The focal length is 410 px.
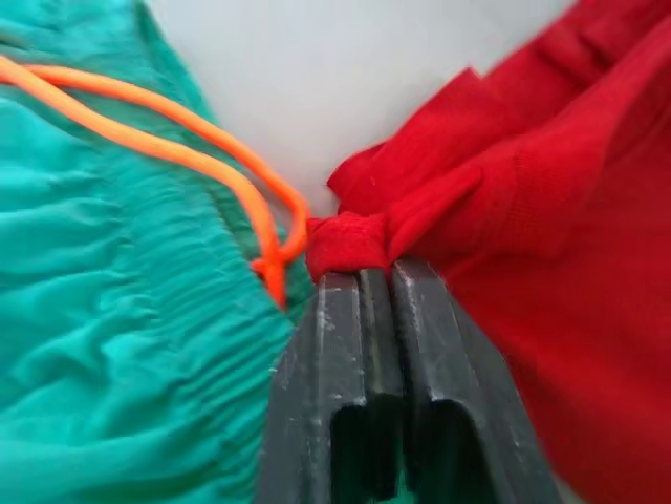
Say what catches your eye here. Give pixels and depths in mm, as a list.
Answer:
- orange drawstring [200,152]: 123 mm
- red cloth [352,240]: 82 mm

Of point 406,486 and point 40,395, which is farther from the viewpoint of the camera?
point 40,395

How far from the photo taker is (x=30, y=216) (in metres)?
0.100

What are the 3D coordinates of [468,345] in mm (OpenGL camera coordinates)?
(20, -14, -62)

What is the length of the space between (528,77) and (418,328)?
5.68 inches

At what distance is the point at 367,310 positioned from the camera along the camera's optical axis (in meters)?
0.069

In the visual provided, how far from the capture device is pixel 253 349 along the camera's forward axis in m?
0.089

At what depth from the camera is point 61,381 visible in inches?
3.35

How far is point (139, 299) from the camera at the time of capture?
96 mm

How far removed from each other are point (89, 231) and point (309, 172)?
0.227 feet

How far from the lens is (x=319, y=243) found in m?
0.085

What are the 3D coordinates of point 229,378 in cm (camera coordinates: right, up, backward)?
(-2.2, -2.6, -8.5)

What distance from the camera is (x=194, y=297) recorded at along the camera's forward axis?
9.6cm

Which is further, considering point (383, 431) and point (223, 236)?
point (223, 236)

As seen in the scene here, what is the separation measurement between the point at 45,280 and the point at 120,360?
2.9 cm

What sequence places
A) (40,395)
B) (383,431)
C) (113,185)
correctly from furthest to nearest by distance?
(113,185), (40,395), (383,431)

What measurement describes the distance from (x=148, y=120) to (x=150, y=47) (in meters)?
0.036

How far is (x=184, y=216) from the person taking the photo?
0.355 ft
